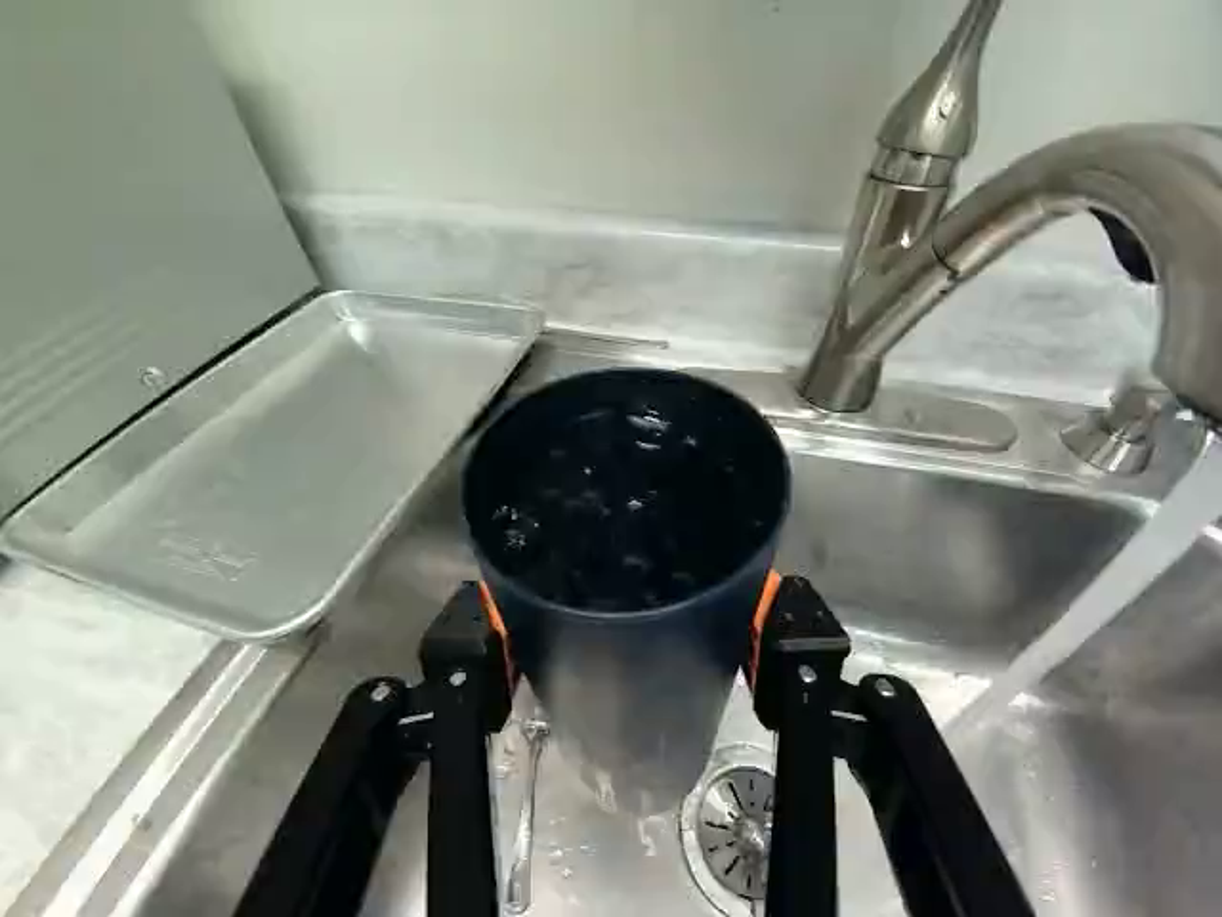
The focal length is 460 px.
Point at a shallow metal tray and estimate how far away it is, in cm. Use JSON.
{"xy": [266, 480], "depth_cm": 28.8}
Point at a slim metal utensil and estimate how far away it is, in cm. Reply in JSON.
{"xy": [527, 812], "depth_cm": 34.4}
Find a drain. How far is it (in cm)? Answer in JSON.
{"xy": [737, 831], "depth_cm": 34.9}
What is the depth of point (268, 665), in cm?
21.9
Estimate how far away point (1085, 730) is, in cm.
32.6
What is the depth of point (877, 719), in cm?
11.1
